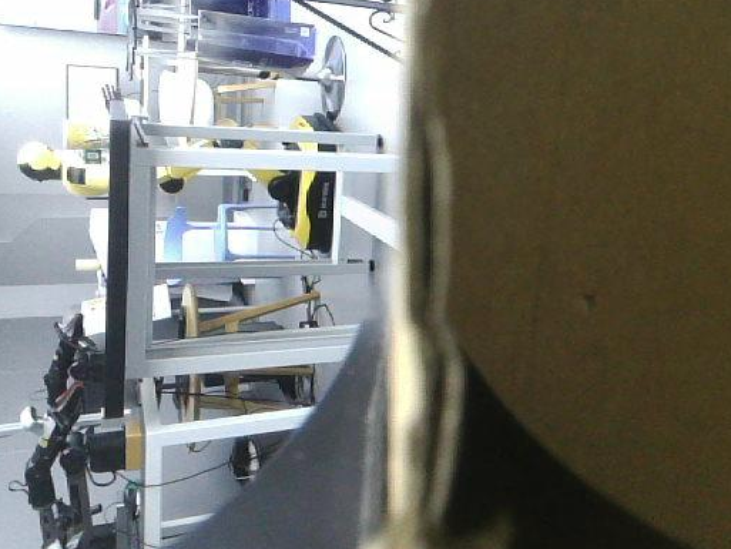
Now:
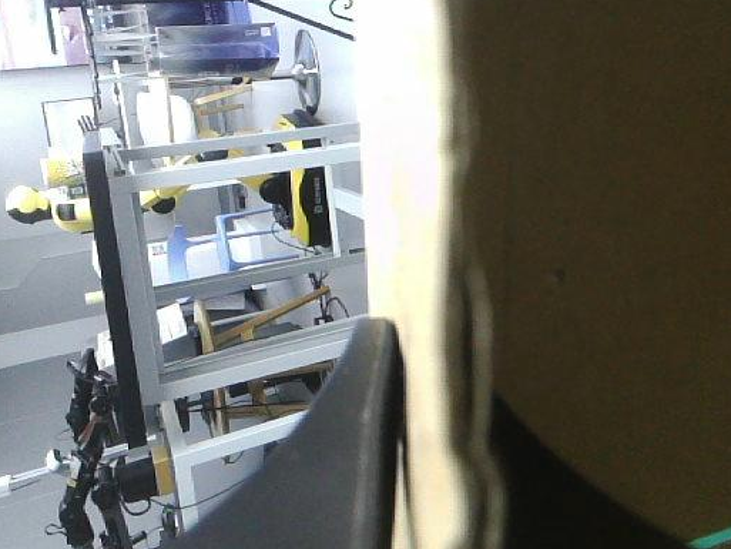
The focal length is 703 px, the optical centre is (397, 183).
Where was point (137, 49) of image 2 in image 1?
[171, 27]
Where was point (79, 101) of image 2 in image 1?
[103, 70]
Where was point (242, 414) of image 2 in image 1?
[214, 404]
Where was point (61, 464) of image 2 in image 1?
[36, 422]
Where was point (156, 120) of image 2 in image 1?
[178, 100]
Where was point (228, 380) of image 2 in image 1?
[211, 367]
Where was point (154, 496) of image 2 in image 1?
[121, 470]
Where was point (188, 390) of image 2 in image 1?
[172, 370]
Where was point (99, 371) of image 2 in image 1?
[84, 337]
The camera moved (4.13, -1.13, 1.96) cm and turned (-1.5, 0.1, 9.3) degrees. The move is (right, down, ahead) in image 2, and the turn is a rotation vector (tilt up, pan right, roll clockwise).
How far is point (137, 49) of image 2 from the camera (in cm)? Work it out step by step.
Match in image 1: (171, 27)
Lens distortion: small
Corrected for the turn = (171, 27) rotated by (1.5, -0.1, -9.3) degrees = (145, 47)
Parallax in x = 145 − 137 = 8 px, too small to triangulate
Estimated depth ≈ 267.7 cm
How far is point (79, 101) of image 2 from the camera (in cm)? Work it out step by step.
Match in image 1: (103, 70)
Lens distortion: small
Corrected for the turn = (103, 70) rotated by (1.5, -0.1, -9.3) degrees = (85, 100)
Parallax in x = 85 − 79 = 6 px, too small to triangulate
Estimated depth ≈ 529.6 cm
